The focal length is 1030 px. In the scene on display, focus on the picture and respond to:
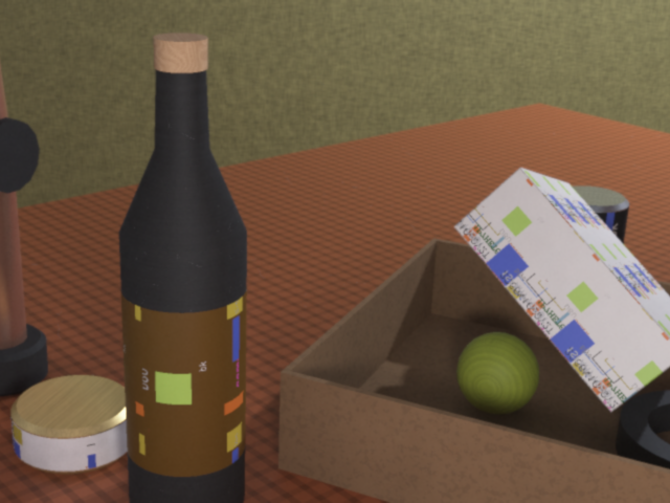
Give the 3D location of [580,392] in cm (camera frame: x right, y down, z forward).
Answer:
(19.7, 11.3, 83.2)

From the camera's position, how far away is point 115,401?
0.72 m

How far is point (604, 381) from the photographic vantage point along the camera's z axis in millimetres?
675

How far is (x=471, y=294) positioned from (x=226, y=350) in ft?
1.24

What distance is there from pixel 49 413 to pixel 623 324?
38.9cm

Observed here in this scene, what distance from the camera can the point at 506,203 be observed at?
2.287 ft

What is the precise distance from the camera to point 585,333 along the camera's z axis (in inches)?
26.72

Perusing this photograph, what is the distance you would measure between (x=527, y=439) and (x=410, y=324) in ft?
0.97

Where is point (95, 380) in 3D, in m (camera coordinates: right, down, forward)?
(-0.175, 0.094, 0.751)

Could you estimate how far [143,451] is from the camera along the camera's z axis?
2.076 ft

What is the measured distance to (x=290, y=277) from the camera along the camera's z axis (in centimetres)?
104.2

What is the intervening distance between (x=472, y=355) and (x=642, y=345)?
0.14 metres

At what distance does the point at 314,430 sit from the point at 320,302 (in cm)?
30.2

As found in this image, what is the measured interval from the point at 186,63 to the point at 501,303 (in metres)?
0.46

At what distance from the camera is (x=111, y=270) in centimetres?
103.8

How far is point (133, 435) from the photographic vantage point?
637mm

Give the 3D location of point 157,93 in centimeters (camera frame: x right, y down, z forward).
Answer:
(-9.9, -8.8, 57.7)

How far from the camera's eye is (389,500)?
2.245 feet
